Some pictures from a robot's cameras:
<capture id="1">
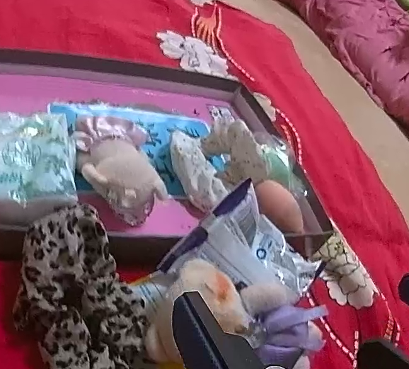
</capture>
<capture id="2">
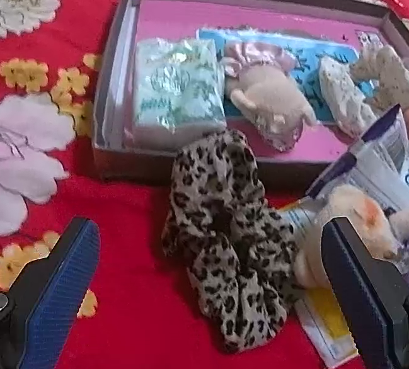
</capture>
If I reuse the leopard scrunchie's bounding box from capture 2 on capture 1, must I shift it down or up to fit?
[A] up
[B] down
[B] down

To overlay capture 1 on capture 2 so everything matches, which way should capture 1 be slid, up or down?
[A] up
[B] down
[A] up

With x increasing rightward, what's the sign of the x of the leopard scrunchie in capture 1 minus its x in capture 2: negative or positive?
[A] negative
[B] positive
[A] negative

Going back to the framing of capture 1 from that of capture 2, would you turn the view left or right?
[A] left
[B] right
[B] right

